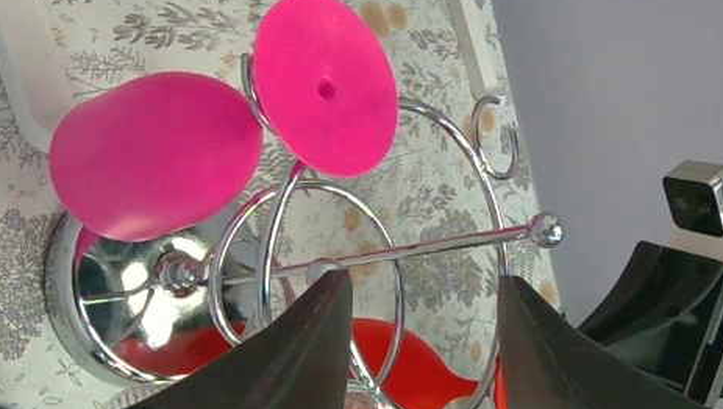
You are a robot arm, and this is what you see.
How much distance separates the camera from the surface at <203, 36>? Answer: Looks like 52.8 cm.
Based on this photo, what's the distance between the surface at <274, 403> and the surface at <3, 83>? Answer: Roughly 40.4 cm in a straight line.
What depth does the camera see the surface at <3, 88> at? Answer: Looks like 41.8 cm.
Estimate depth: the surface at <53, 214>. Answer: Close to 43.0 cm.
